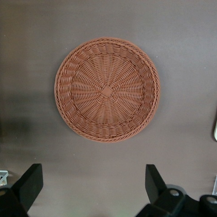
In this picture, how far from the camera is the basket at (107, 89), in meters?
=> 0.524 m
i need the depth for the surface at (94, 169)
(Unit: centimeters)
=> 60.4 cm
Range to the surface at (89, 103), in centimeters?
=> 53.6 cm
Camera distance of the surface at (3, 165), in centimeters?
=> 60.6 cm
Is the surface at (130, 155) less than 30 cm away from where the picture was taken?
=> No
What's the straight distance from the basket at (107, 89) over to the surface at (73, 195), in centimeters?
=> 40.6 cm
